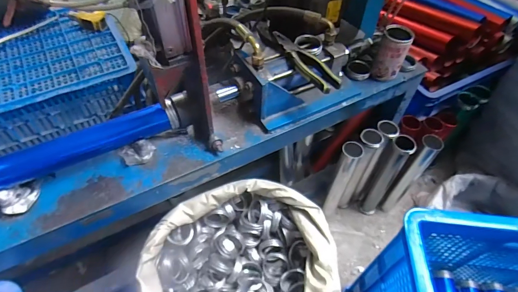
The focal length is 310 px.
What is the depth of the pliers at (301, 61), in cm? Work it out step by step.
Edge pixels: (272, 32), (338, 88)
Actual size parallel to the image plane ≈ 17.5 cm
Size in the image = √((338 − 272)² + (88 − 32)²) = 87 px
Depth = focal length × actual size / size in the image = 310 × 17.5 / 87 = 62.4 cm
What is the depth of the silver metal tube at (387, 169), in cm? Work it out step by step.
Edge pixels: (410, 137), (360, 210)
Actual size parallel to the image plane ≈ 27.0 cm
Size in the image = √((410 − 360)² + (210 − 137)²) = 88 px
Depth = focal length × actual size / size in the image = 310 × 27.0 / 88 = 95.1 cm
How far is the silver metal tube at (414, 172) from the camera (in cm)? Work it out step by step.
Edge pixels: (438, 136), (380, 209)
Actual size parallel to the image plane ≈ 27.8 cm
Size in the image = √((438 − 380)² + (209 − 136)²) = 93 px
Depth = focal length × actual size / size in the image = 310 × 27.8 / 93 = 92.7 cm
